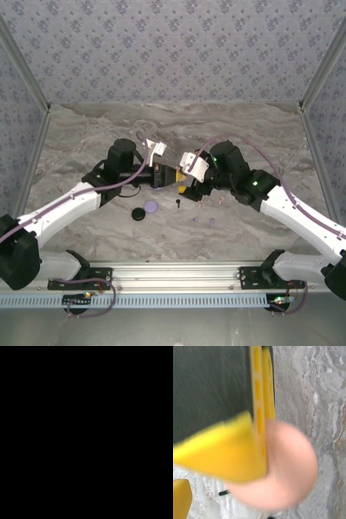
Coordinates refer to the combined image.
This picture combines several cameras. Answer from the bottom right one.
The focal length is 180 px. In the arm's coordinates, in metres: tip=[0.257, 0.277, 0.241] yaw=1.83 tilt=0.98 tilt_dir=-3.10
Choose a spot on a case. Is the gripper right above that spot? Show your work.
Case: at (283, 468)
Spot straight below the gripper: (271, 486)
Error right in the picture ≈ 0.000 m
Error up in the picture ≈ 0.005 m
Picture right, in the arm's axes = (cos(yaw), sin(yaw)) = (cos(1.83), sin(1.83)) = (-0.256, 0.967)
Picture up, in the arm's axes = (-sin(yaw), cos(yaw)) = (-0.967, -0.256)
Move = error right · picture right + error up · picture up = 0.000 · (-0.256, 0.967) + 0.005 · (-0.967, -0.256) = (-0.005, -0.001) m
Target = tip + move = (0.257, 0.277) + (-0.005, -0.001) = (0.252, 0.276) m
Distance to move = √((-0.005)² + (-0.001)²) = 0.005 m
Lined up (within 0.02 m)? 0.005 < 0.02, so yes
